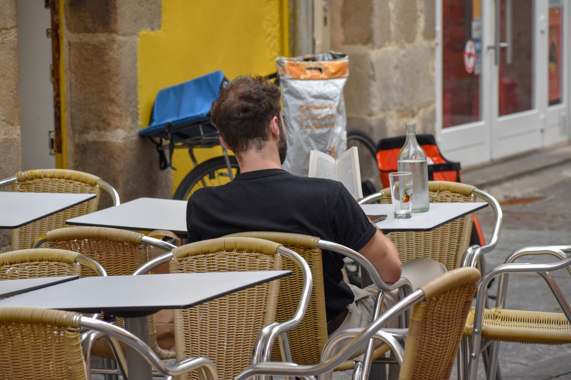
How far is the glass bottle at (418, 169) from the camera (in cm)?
649.2
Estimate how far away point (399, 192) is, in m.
6.203
